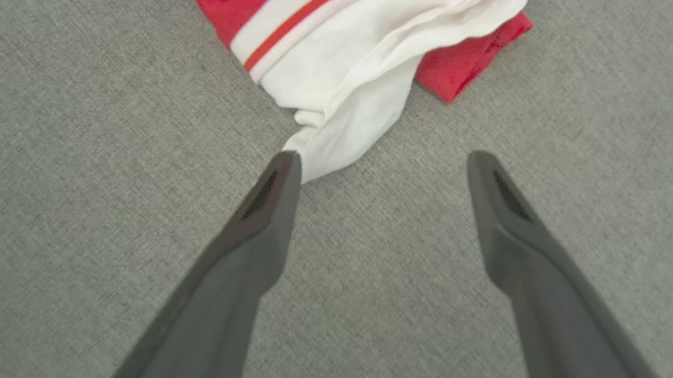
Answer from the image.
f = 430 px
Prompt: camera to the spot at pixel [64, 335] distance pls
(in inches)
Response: 7.0 in

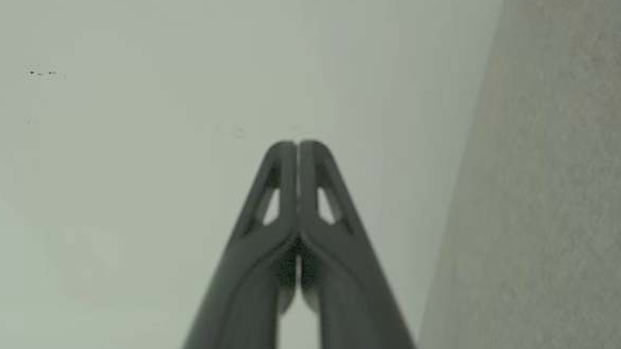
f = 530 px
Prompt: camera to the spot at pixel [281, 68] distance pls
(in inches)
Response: 25.2 in

